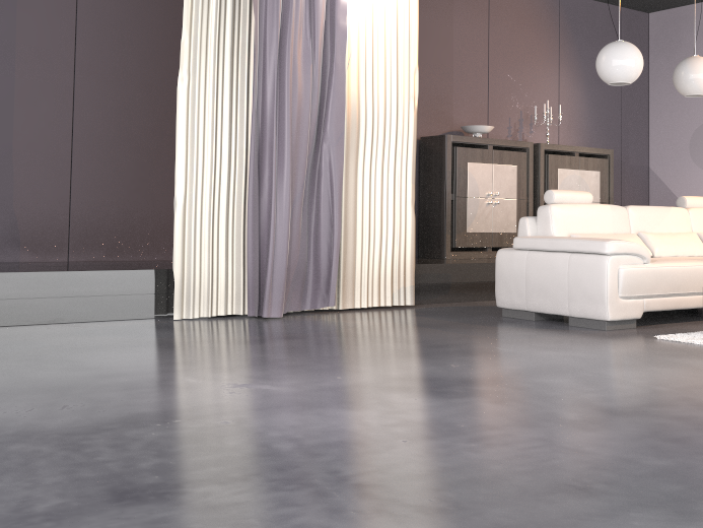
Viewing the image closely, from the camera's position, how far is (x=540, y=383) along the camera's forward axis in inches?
141

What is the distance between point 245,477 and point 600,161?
7326mm

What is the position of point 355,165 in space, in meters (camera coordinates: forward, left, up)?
(6.21, -0.03, 0.69)

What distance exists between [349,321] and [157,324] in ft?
3.81

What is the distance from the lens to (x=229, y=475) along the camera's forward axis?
225 cm

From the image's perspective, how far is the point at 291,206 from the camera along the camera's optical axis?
5760 millimetres

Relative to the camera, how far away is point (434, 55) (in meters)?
8.10

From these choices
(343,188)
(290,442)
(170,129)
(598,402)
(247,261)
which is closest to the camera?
(290,442)

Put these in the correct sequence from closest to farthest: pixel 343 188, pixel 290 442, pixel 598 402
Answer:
pixel 290 442
pixel 598 402
pixel 343 188

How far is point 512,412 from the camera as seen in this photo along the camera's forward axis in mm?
3034

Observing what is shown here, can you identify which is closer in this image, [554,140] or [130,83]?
[130,83]

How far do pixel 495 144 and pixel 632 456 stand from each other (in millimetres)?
5789

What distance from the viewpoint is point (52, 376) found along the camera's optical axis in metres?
3.55

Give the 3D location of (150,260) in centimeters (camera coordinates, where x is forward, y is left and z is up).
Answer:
(661, 147, 3)

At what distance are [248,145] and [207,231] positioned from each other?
2.01 feet

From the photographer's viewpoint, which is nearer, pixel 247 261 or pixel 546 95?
pixel 247 261

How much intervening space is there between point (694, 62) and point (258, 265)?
11.2 feet

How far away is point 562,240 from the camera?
219 inches

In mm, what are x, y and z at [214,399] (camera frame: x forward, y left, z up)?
(3161, 472, -463)

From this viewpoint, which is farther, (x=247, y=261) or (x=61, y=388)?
(x=247, y=261)

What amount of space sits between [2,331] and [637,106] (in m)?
7.39

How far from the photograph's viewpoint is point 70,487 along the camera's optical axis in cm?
213

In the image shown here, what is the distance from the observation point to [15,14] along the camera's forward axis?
5.93 m
